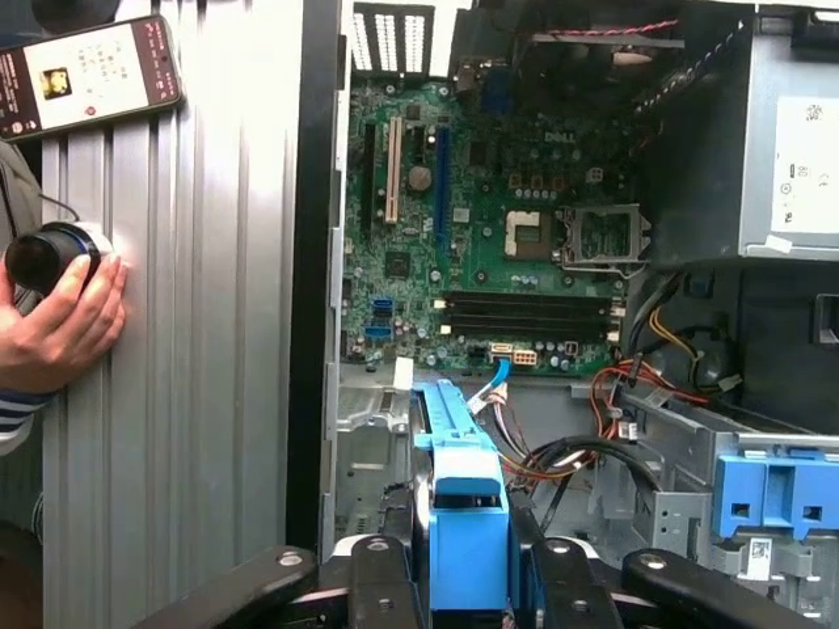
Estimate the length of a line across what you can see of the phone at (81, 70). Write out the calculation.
True span ≈ 7.5 cm
Edge pixels: (73, 33), (93, 121)
Apparent span = √((93 − 73)² + (121 − 33)²) = 90 px
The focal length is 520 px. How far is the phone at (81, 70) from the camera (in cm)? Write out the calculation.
Depth = focal length × true span ÷ apparent span = 520 × 7.5 ÷ 90 = 43.3 cm
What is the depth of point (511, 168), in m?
0.436
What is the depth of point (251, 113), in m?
0.450
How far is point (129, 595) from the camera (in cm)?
46.4
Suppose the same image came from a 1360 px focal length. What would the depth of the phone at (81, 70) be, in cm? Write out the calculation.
Depth = focal length × true span ÷ apparent span = 1360 × 7.5 ÷ 90 = 113.3 cm
